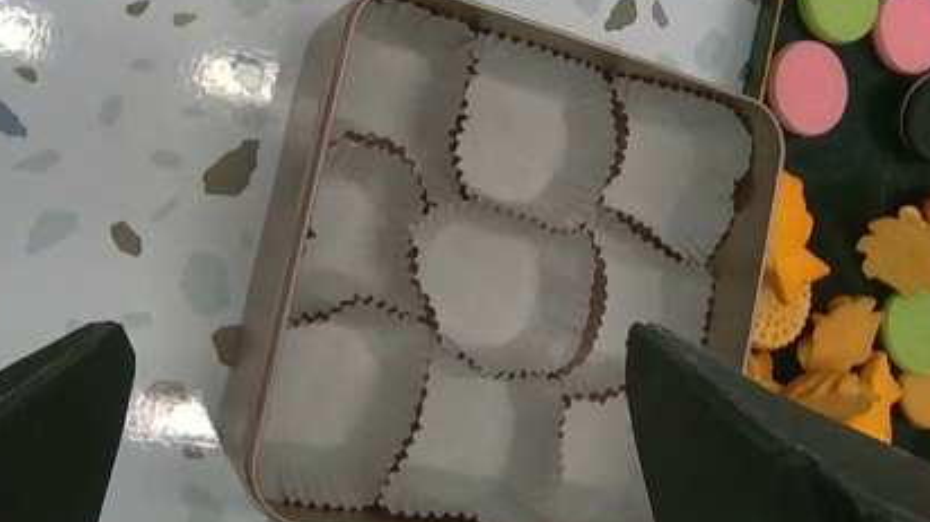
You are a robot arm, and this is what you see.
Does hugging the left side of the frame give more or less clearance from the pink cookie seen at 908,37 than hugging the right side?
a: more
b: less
a
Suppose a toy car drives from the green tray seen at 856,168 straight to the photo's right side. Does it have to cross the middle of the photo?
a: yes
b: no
b
